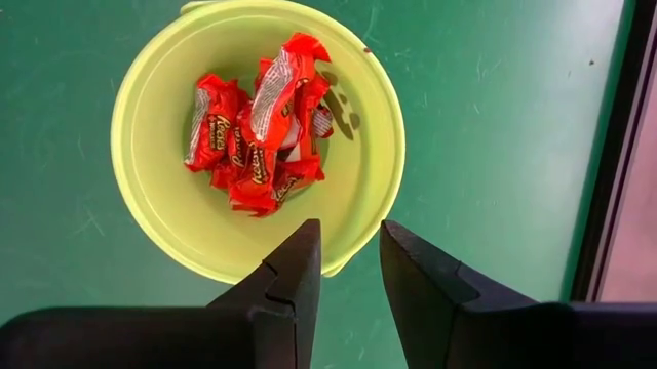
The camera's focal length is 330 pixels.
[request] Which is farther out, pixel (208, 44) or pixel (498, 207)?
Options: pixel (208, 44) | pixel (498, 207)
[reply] pixel (498, 207)
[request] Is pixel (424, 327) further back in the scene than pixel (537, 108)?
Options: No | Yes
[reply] No
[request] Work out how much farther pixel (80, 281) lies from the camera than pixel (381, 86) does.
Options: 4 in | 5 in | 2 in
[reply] 4 in
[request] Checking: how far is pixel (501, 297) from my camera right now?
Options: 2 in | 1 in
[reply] 2 in
